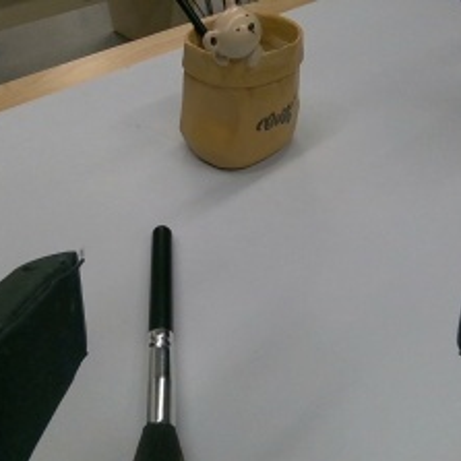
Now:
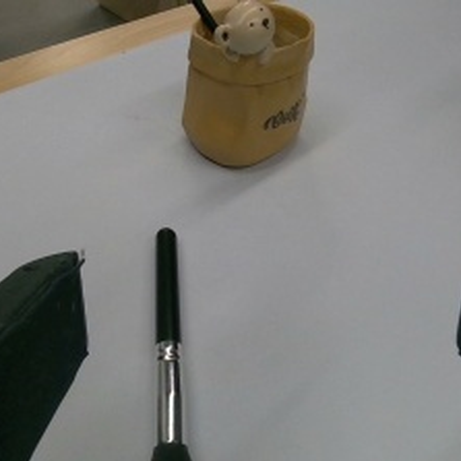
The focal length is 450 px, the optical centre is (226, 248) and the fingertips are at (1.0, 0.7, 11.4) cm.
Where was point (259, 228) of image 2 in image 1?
[253, 226]
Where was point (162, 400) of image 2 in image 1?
[152, 383]
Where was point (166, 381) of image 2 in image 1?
[156, 366]
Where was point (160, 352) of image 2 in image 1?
[151, 339]
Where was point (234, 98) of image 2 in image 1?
[226, 101]
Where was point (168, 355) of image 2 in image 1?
[160, 342]
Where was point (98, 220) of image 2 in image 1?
[98, 221]
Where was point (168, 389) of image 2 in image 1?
[158, 374]
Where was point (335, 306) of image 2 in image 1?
[327, 301]
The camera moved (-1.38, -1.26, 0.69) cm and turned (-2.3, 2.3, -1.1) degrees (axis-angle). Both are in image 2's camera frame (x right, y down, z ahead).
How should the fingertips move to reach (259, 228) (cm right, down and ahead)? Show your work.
In image 1: (253, 226)
Lens distortion: small
Corrected for the turn = (253, 226) rotated by (2.3, -2.3, 1.1) degrees = (236, 208)
Shift in x = 236 − 259 = -23 px
Pixels from centre = 236 − 226 = 10 px
Depth = (focal length × move right − pixels from centre × move ahead) / shift = (450 × (-1.38) − 10 × 0.69) / (-23) = (-621 − 6.9) / (-23) = -627.9 / (-23) = 27.3 cm
Right of the camera = (x − centre x) × depth / focal length = (259 − 226) × 27.3 / 450 = 2.0 cm
Down from the camera = (y − centre y) × depth / focal length = (228 − 248) × 27.3 / 450 = -1.2 cm
Offset = (right, down, depth) − fingertips = (2.0, -1.2, 27.3) − (1.0, 0.7, 11.4) = (1.0, -1.9, 15.9) cm
Would the fingertips close on that exact spot? no
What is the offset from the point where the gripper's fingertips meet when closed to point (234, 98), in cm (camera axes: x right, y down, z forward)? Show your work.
In image 1: (226, 101)
Lens distortion: small
Corrected for the turn = (226, 101) rotated by (2.3, -2.3, 1.1) degrees = (211, 80)
Shift in x = 211 − 234 = -23 px
Pixels from centre = 211 − 226 = -15 px
Depth = (focal length × move right − pixels from centre × move ahead) / shift = (450 × (-1.38) − (-15) × 0.69) / (-23) = (-621 − (-10.35)) / (-23) = -610.65 / (-23) = 26.6 cm
Right of the camera = (x − centre x) × depth / focal length = (234 − 226) × 26.6 / 450 = 0.5 cm
Down from the camera = (y − centre y) × depth / focal length = (98 − 248) × 26.6 / 450 = -8.9 cm
Offset = (right, down, depth) − fingertips = (0.5, -8.9, 26.6) − (1.0, 0.7, 11.4) = (-0.5, -9.6, 15.2) cm
Would the fingertips close on that exact spot? no
